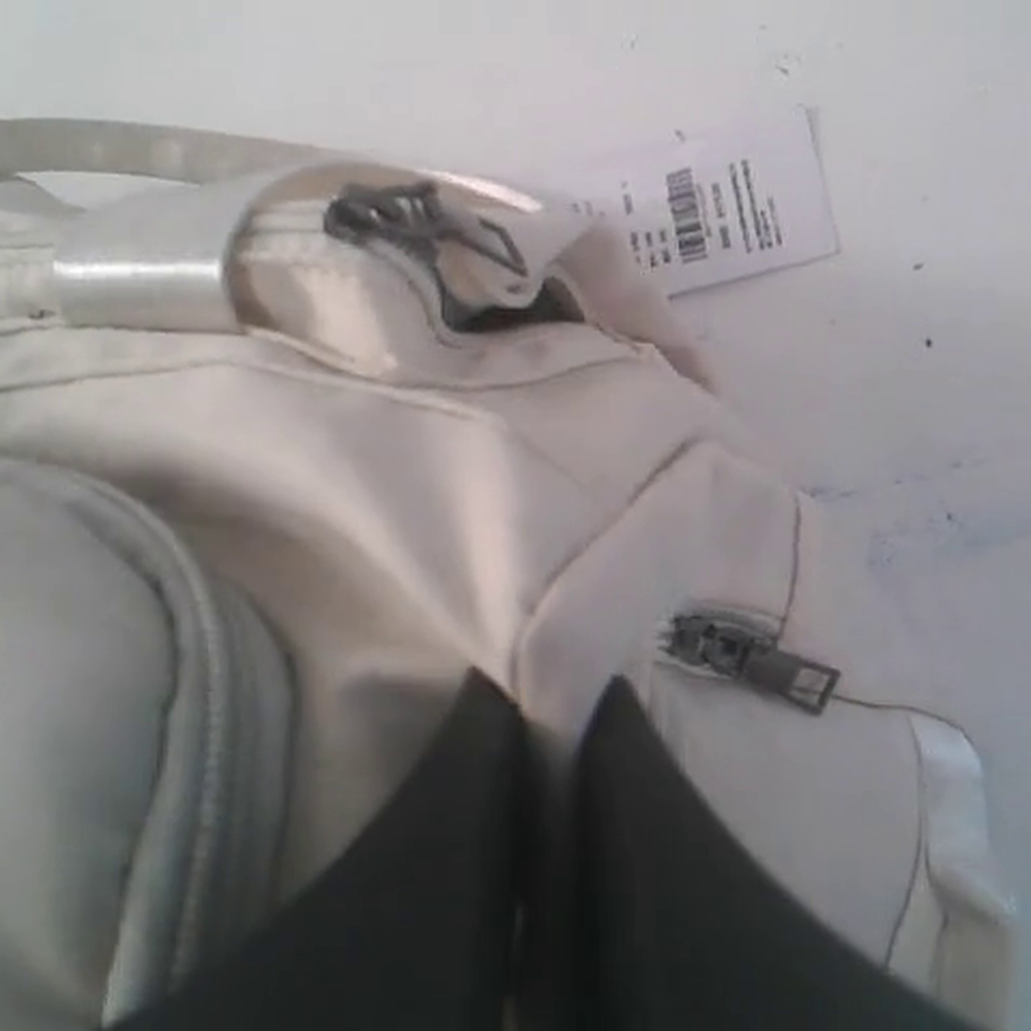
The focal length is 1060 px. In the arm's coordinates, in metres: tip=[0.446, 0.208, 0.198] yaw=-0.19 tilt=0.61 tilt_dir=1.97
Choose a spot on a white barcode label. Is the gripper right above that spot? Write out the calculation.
White barcode label: at (714, 205)
Spot straight below the gripper: (778, 683)
Gap right in the picture ≈ -0.018 m
Gap up in the picture ≈ 0.142 m
Picture right, in the arm's axes = (cos(yaw), sin(yaw)) = (cos(-0.19), sin(-0.19)) = (0.982, -0.189)
Picture up, in the arm's axes = (-sin(yaw), cos(yaw)) = (0.189, 0.982)
Move = gap right × picture right + gap up × picture up = -0.018 × (0.982, -0.189) + 0.142 × (0.189, 0.982) = (0.009, 0.143) m
Target = tip + move = (0.446, 0.208) + (0.009, 0.143) = (0.455, 0.351) m
Distance to move = √(0.009² + 0.143²) = 0.143 m
Lined up (within 0.02 m)? 0.143 ≥ 0.02, so no
